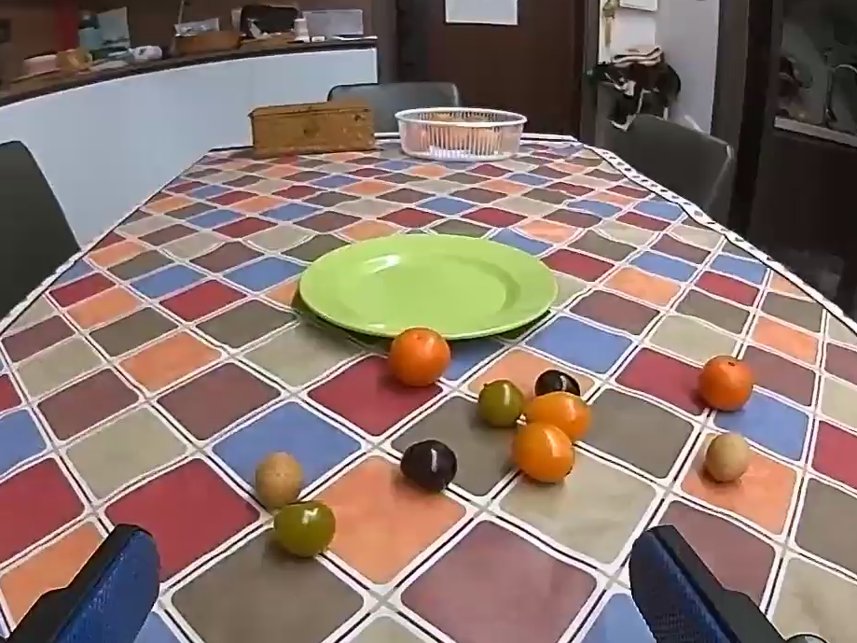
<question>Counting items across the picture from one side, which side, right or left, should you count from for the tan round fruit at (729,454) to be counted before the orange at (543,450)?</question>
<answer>right</answer>
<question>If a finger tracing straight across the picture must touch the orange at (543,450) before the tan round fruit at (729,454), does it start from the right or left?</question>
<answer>left</answer>
